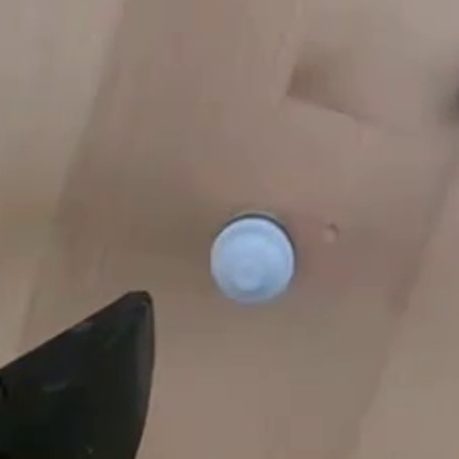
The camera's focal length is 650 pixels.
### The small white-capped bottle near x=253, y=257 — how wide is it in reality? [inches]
0.7 in.

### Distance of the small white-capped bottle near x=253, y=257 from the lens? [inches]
5.0 in.

